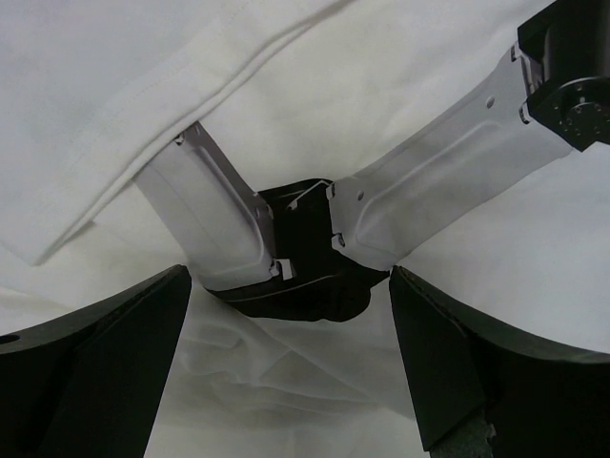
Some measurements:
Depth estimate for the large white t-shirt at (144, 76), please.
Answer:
14 centimeters, roughly.
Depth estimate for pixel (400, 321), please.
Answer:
14 centimeters, roughly.
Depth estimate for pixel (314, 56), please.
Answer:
14 centimeters, roughly.
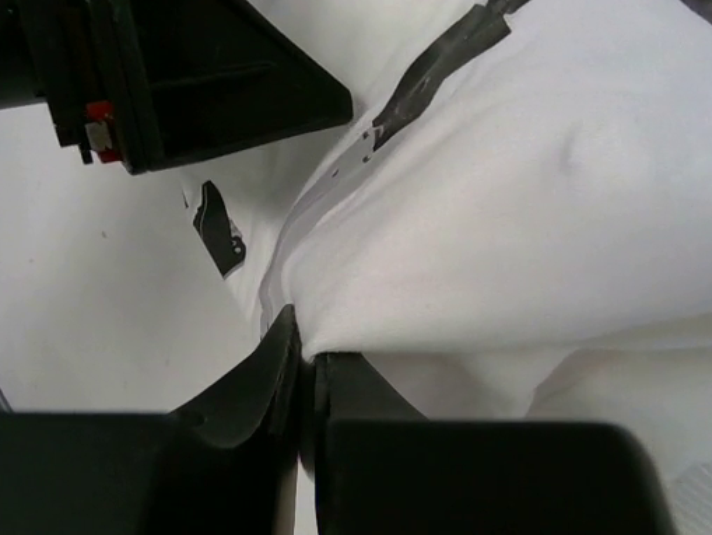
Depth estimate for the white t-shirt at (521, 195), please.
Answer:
14 centimeters, roughly.
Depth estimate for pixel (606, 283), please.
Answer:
13 centimeters, roughly.
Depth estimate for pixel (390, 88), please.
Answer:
23 centimeters, roughly.
